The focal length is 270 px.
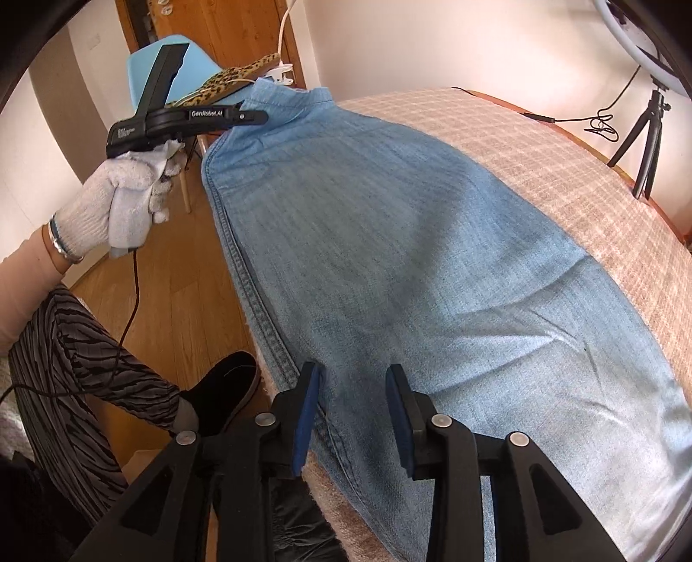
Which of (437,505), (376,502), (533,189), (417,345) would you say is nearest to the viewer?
(437,505)

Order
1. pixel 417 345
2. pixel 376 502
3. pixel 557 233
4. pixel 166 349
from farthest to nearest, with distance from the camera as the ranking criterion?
pixel 166 349 > pixel 557 233 > pixel 417 345 > pixel 376 502

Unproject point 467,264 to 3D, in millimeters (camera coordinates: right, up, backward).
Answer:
(75, 22, -157)

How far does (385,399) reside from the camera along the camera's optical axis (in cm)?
12.0

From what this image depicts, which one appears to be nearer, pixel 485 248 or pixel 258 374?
pixel 485 248

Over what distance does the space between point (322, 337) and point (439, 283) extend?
2.94 inches

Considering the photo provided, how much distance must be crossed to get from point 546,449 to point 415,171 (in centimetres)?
23.9

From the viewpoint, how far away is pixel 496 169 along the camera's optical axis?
222 mm

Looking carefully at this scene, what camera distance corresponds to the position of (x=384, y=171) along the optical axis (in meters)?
0.23

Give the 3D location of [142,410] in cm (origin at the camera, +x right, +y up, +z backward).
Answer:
(-35.9, -19.2, -32.8)

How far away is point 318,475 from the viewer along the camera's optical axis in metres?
0.11

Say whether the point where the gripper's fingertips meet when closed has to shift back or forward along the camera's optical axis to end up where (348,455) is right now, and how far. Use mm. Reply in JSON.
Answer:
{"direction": "back", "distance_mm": 22}

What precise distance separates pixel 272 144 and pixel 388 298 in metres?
0.28

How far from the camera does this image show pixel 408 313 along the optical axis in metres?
0.14

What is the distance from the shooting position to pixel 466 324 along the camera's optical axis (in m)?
0.14

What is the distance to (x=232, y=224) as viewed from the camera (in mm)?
213

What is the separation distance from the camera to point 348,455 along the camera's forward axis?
0.11 m

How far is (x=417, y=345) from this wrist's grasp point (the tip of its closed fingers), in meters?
0.04

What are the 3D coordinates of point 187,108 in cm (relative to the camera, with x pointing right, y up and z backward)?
(-13.4, 15.9, -14.8)

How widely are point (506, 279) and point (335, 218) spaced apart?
0.13 m

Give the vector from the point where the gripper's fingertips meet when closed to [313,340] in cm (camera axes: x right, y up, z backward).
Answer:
(-2.0, 1.4, -1.3)

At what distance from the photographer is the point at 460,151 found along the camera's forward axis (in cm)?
24.2

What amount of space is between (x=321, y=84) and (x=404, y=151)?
5.242 ft

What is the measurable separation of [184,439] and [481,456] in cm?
9.2

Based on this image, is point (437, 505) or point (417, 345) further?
point (417, 345)

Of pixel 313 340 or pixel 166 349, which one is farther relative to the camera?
pixel 166 349

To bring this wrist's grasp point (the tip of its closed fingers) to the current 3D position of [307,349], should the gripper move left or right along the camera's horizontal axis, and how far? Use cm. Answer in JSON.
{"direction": "left", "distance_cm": 2.3}
